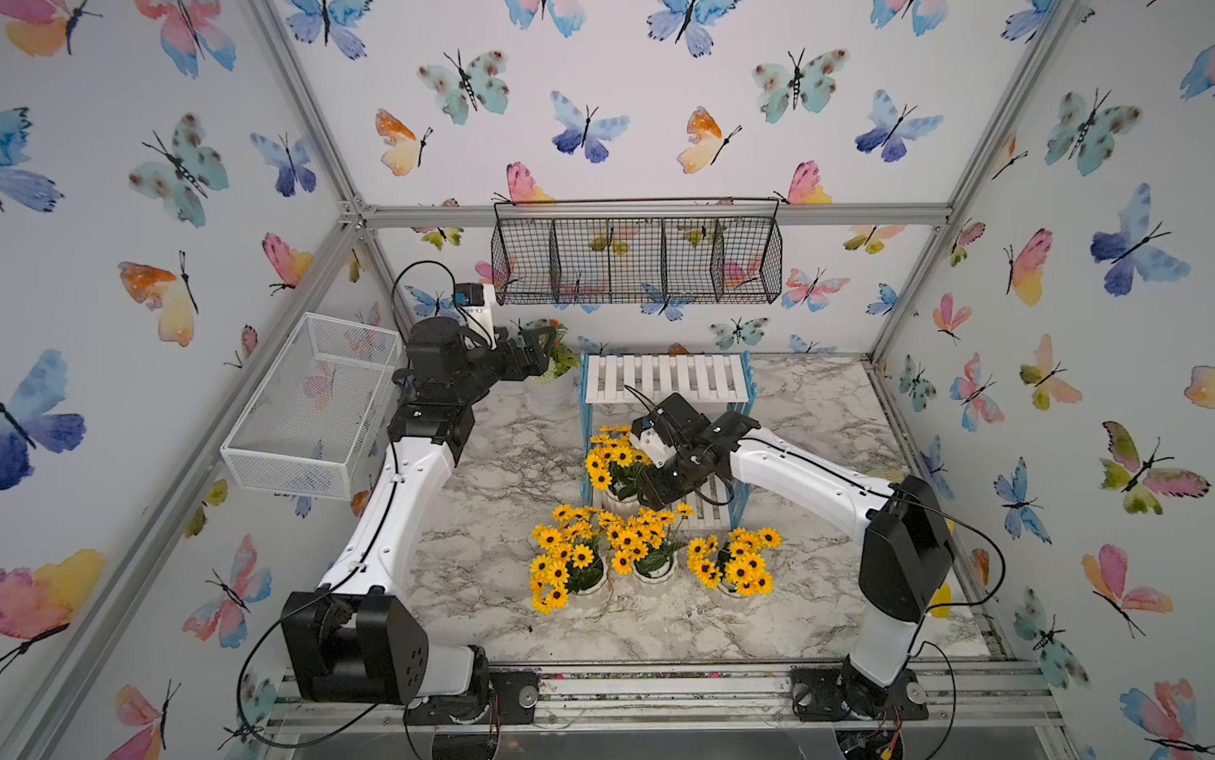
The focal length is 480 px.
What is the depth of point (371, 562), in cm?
43.4
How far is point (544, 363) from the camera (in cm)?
69.0
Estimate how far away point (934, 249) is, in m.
1.00
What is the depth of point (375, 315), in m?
1.07
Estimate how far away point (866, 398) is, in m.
1.16
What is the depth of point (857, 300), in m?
1.15
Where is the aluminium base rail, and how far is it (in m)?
(671, 694), 0.766 m
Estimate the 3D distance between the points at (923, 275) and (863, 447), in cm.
40.0
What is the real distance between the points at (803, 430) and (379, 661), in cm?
92.9
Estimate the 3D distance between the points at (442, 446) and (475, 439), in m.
0.56
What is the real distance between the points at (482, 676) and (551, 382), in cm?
54.9
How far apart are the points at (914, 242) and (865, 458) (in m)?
0.48
